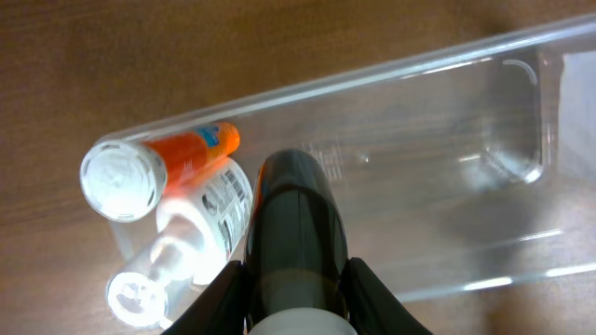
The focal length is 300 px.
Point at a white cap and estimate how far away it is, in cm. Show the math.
Location: (123, 167)
Edges: (81, 166), (161, 195)
Apparent size = sqrt((161 - 81)^2 + (195 - 166)^2) = 85 px
Physical size ≈ 3.4 cm
Depth = focal length * physical size / apparent size = 300 * 3.4 / 85 = 12.0 cm
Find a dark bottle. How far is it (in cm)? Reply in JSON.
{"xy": [296, 247], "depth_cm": 8.3}
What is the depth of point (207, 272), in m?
0.178
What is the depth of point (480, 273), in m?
0.281
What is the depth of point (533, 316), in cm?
29.0
